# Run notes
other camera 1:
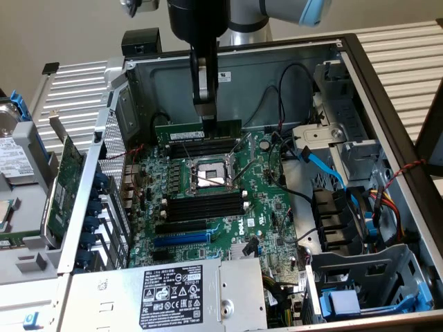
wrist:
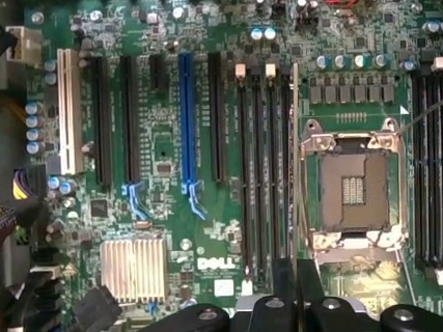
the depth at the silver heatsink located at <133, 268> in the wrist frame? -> Approximately 28.7 cm.
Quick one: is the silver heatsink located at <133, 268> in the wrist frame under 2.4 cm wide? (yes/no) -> No.
